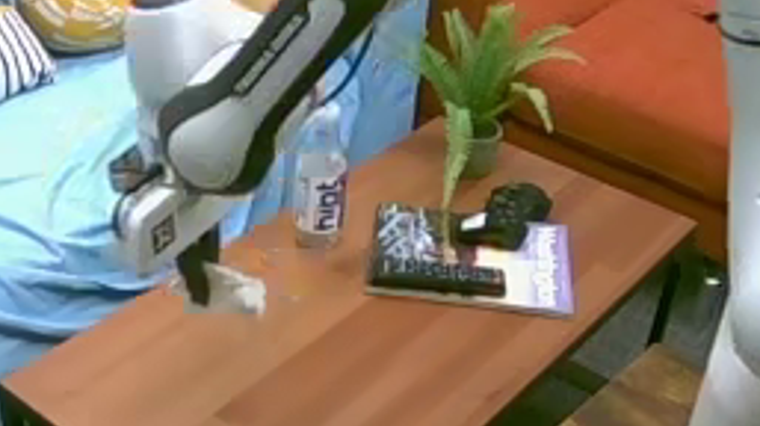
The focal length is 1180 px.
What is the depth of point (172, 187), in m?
1.082
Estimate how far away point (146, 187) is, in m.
1.070
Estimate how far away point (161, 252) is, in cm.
109.6
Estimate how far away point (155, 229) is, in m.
1.081
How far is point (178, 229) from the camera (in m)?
1.107
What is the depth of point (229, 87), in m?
0.900
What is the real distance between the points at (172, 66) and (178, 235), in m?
0.179
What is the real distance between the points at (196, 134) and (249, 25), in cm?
12.7
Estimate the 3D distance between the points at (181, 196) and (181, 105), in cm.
17.7
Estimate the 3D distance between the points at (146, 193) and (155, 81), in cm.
11.1
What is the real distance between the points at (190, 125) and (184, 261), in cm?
26.8
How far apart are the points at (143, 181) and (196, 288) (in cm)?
17.0
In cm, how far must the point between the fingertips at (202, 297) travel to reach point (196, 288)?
2.5
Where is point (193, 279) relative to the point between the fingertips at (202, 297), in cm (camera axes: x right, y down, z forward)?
-0.8, -1.9, -3.2
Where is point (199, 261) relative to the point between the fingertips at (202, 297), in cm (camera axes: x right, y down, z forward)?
-0.2, -3.7, -4.8
